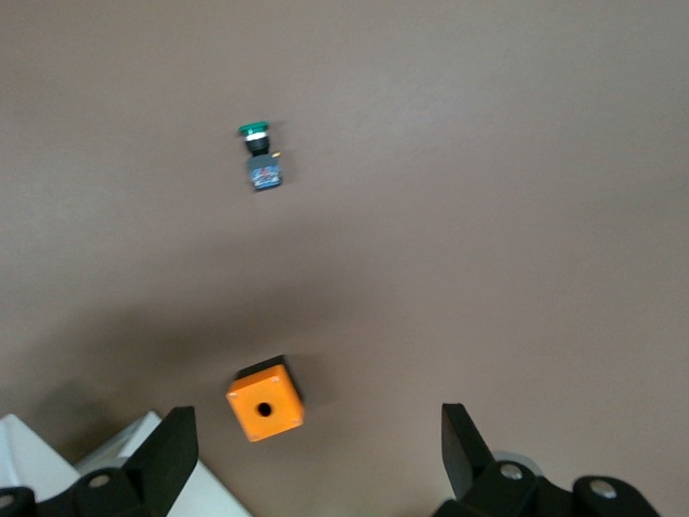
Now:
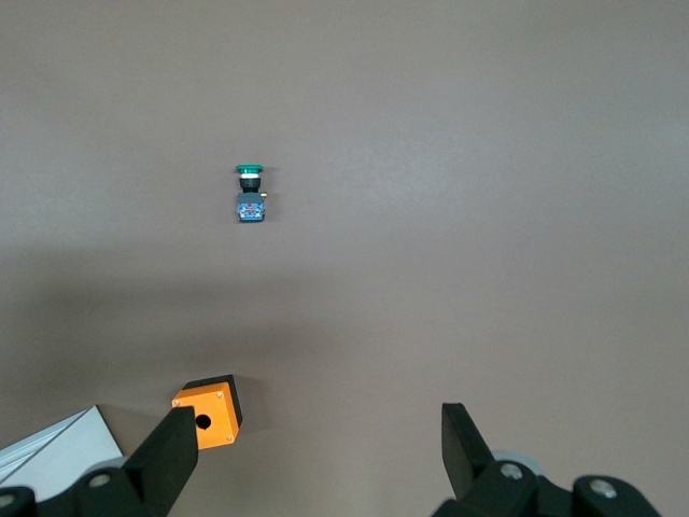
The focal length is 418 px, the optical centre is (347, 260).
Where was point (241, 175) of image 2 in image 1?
[246, 137]
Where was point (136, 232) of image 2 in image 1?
[147, 224]
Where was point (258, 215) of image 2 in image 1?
[275, 179]
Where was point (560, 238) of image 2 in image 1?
[624, 136]
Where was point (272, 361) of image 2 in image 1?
[323, 333]
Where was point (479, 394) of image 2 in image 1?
[552, 328]
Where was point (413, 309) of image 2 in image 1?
[466, 250]
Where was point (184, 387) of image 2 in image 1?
[237, 377]
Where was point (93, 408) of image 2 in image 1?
[149, 414]
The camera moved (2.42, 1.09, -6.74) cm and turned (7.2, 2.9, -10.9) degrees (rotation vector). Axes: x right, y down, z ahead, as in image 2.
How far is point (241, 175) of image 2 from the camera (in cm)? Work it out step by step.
In image 1: (246, 137)
Lens distortion: small
Without the rotation = (246, 137) rotated by (-7.2, -2.9, 10.9) degrees = (247, 173)
Parallax in x = 247 - 241 = 6 px, too small to triangulate
Depth by eye ≈ 57.9 cm
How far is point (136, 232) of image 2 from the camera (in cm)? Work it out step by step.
In image 1: (147, 224)
Lens distortion: small
Without the rotation = (147, 224) rotated by (-7.2, -2.9, 10.9) degrees = (128, 236)
Parallax in x = 128 - 136 = -8 px, too small to triangulate
Depth by eye ≈ 60.7 cm
